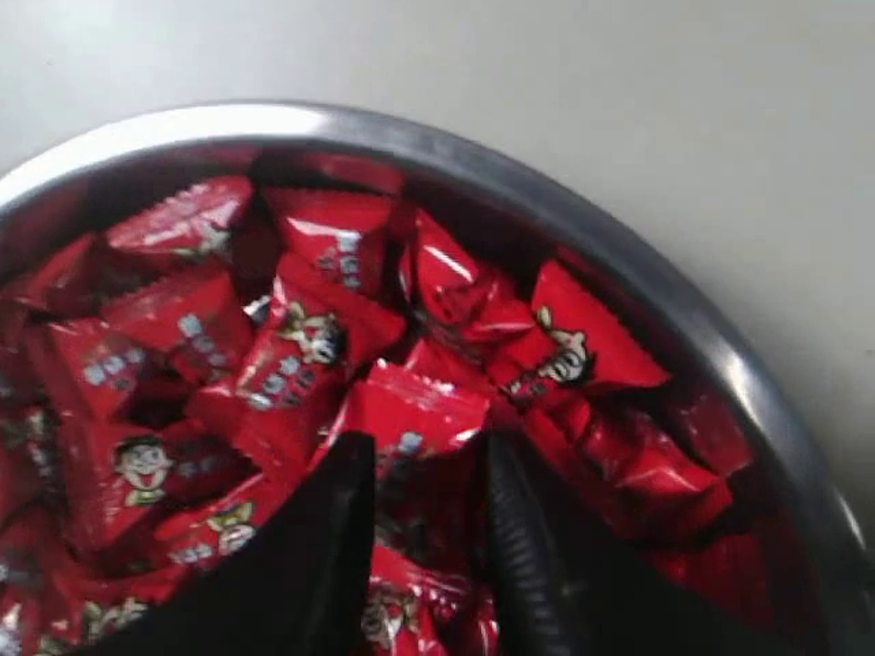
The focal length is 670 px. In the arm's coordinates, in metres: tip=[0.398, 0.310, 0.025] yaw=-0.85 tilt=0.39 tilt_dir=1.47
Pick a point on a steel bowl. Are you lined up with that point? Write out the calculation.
Steel bowl: pixel (509, 212)
Going straight down, the gripper lands at: (442, 465)
Offset right in the image ≈ 0.012 m
Offset up in the image ≈ 0.048 m
Image right, in the arm's axes = (cos(yaw), sin(yaw)) = (cos(-0.85), sin(-0.85)) = (0.660, -0.751)
Image up, in the arm's axes = (-sin(yaw), cos(yaw)) = (0.751, 0.660)
Move = offset right × image right + offset up × image up = 0.012 × (0.660, -0.751) + 0.048 × (0.751, 0.660) = (0.044, 0.023) m
New position = tip + move = (0.398, 0.310) + (0.044, 0.023) = (0.442, 0.333) m
Distance to move = √(0.044² + 0.023²) = 0.050 m
Lined up (within 0.02 m)? 0.050 ≥ 0.02, so no
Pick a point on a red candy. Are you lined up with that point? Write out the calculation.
Red candy: pixel (186, 228)
Going straight down, the gripper lands at: (442, 465)
Offset right in the image ≈ -0.055 m
Offset up in the image ≈ 0.043 m
Image right, in the arm's axes = (cos(yaw), sin(yaw)) = (cos(-0.85), sin(-0.85)) = (0.660, -0.751)
Image up, in the arm's axes = (-sin(yaw), cos(yaw)) = (0.751, 0.660)
Move = offset right × image right + offset up × image up = -0.055 × (0.660, -0.751) + 0.043 × (0.751, 0.660) = (-0.004, 0.070) m
New position = tip + move = (0.398, 0.310) + (-0.004, 0.070) = (0.394, 0.380) m
Distance to move = √((-0.004)² + 0.070²) = 0.070 m
Lined up (within 0.02 m)? 0.070 ≥ 0.02, so no
